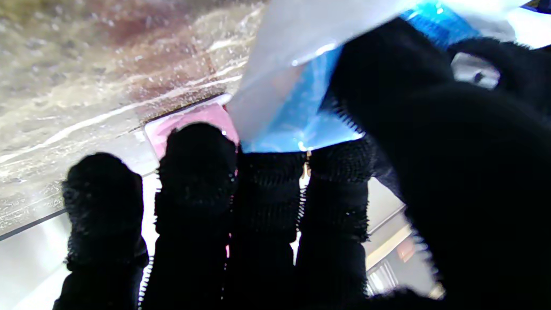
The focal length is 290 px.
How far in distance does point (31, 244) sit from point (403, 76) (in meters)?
0.64

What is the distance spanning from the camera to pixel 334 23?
0.08 meters

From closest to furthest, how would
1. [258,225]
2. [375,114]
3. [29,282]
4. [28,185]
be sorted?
[375,114], [258,225], [28,185], [29,282]

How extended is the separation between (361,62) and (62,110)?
0.328 feet

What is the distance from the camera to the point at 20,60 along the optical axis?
2.41 inches

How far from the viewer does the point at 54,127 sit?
0.10 metres

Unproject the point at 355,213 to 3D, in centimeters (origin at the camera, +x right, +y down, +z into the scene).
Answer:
(3.1, 2.3, 11.9)

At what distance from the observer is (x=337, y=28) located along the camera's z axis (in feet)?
0.28

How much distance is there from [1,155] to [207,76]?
9.0cm

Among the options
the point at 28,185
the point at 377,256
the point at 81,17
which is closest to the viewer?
the point at 81,17

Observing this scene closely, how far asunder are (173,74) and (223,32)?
2.9 cm

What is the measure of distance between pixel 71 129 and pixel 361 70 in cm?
11.6

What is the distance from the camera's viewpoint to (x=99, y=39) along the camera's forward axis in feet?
0.22

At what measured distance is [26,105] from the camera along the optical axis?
0.263ft

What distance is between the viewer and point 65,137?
4.82 inches

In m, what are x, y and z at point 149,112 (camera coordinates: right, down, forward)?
(-0.065, -0.022, 0.144)

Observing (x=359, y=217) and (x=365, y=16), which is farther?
(x=359, y=217)

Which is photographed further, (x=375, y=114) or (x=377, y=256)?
(x=377, y=256)

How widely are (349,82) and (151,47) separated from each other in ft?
0.20

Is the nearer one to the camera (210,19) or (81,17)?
(81,17)

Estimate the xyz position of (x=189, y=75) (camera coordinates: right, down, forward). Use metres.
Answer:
(-0.037, -0.034, 0.121)

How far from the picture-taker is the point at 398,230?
856 mm

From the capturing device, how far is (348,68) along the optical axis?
8.9 centimetres
